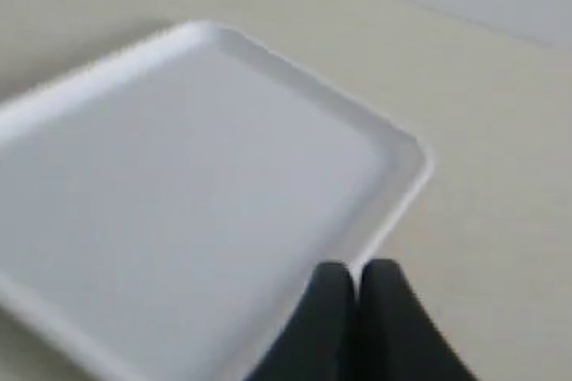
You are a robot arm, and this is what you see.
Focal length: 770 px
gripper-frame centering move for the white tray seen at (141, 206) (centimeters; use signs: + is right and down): -10.6, 10.6
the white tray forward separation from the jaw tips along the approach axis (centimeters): 24.1
